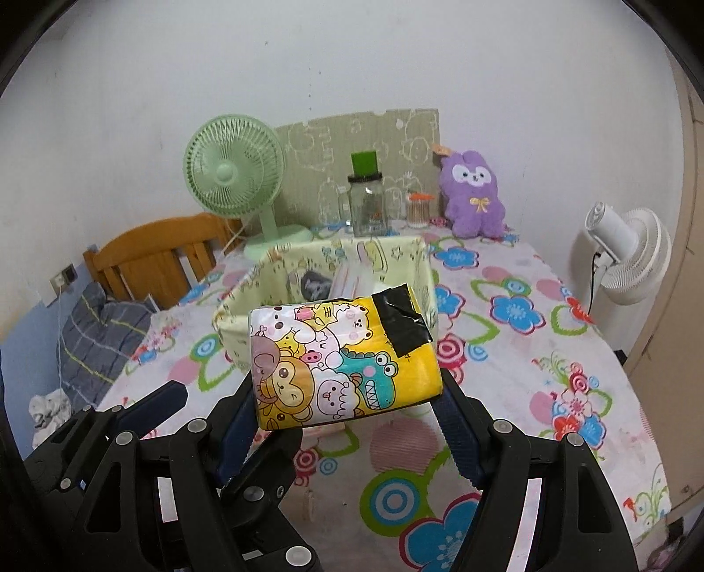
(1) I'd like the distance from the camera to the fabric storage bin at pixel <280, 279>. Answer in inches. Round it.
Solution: 14 inches
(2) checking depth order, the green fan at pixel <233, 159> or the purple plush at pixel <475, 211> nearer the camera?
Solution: the green fan
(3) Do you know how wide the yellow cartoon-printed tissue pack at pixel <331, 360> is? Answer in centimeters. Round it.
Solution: 5 centimeters
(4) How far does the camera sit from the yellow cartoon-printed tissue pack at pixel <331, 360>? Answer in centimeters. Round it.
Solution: 10 centimeters
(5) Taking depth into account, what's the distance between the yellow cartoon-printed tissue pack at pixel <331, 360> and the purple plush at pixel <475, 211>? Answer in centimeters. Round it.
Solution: 51 centimeters
